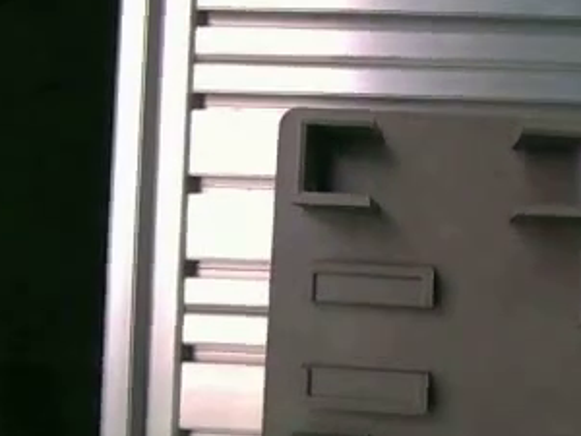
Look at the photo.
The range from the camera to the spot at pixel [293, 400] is 35.3 cm.
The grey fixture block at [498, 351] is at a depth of 33.8 cm.
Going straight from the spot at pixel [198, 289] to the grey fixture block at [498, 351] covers 14.4 cm.
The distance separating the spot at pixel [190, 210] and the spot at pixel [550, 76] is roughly 18.1 cm.
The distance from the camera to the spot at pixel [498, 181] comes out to 34.2 cm.
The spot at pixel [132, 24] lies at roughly 38.3 cm from the camera.
